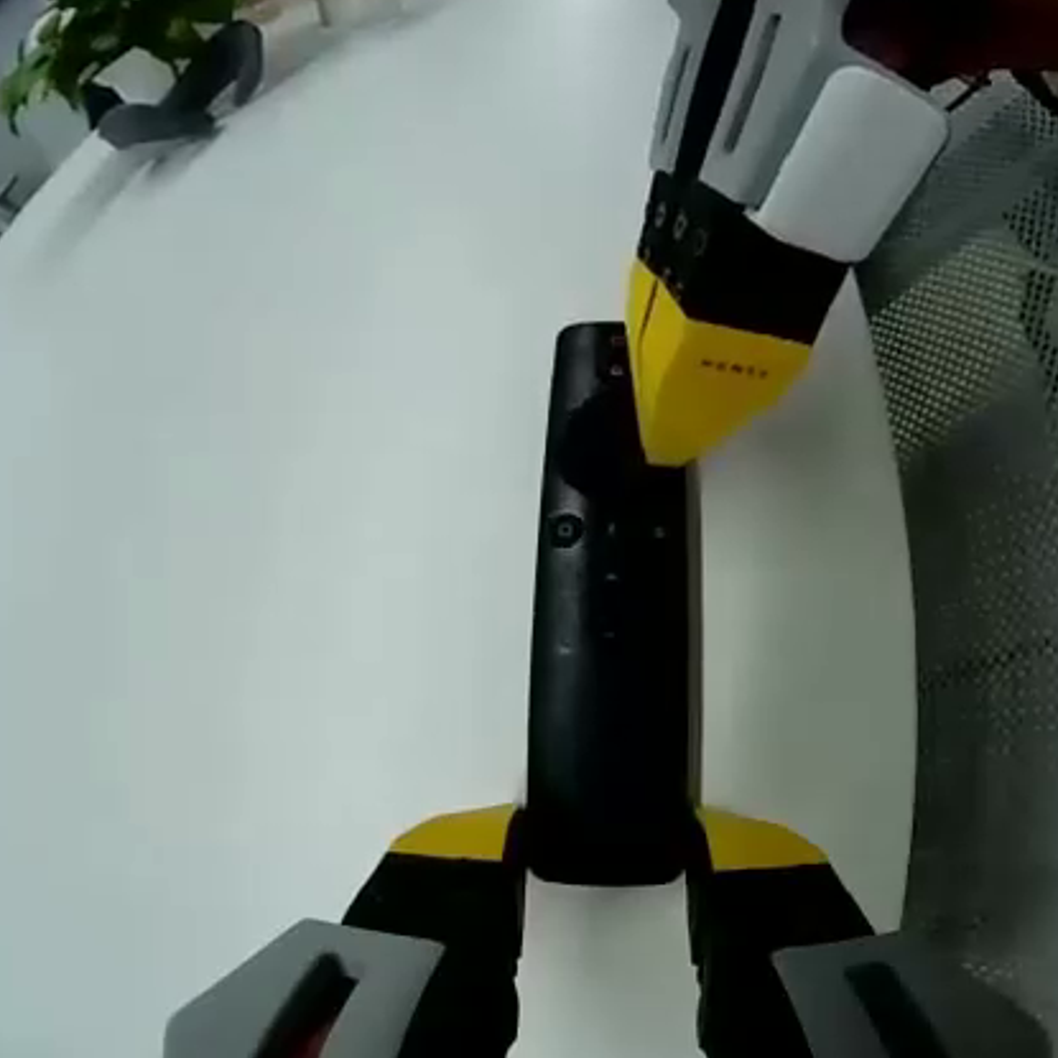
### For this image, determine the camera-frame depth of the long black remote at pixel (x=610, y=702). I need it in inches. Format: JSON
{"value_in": 5.0}

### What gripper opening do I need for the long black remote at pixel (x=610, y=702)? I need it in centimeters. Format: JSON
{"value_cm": 3.9}

